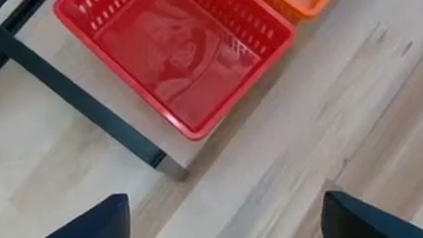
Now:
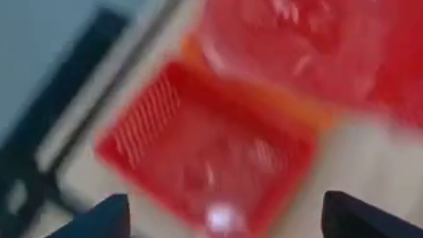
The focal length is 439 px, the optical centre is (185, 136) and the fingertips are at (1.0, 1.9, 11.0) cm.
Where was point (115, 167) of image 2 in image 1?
[76, 31]
